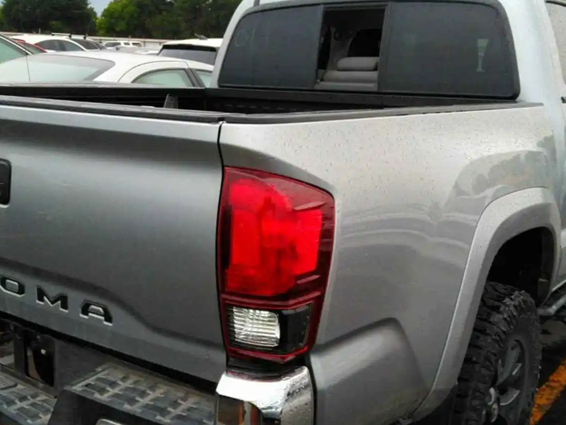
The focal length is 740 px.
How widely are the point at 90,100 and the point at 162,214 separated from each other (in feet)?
6.17

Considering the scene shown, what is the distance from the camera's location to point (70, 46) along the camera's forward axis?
20.1 m

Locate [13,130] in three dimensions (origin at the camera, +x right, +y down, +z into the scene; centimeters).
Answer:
(-77, -23, 211)

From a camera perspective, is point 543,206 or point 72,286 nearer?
point 72,286

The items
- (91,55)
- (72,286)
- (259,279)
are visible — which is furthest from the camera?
(91,55)

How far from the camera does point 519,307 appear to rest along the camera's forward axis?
265 centimetres

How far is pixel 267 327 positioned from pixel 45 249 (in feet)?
2.40

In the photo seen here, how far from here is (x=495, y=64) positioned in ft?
10.4

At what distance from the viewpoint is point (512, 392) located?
2.83m

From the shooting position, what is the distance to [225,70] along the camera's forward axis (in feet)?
13.7

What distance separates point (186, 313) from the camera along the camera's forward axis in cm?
184

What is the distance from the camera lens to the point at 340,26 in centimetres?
383

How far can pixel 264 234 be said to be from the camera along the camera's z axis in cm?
171

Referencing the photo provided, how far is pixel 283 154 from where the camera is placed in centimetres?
172

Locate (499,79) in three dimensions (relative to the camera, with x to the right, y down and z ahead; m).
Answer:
(0.90, -0.55, 3.14)

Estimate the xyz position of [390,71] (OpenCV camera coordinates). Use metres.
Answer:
(0.49, -0.65, 3.48)

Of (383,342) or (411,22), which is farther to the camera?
(411,22)

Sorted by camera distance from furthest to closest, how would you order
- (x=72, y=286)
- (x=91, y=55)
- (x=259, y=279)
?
(x=91, y=55) → (x=72, y=286) → (x=259, y=279)

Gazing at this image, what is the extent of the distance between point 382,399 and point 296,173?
698 millimetres

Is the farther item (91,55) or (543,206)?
(91,55)

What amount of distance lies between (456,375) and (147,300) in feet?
3.32

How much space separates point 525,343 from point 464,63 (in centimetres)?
123

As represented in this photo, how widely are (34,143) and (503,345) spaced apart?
1649 mm
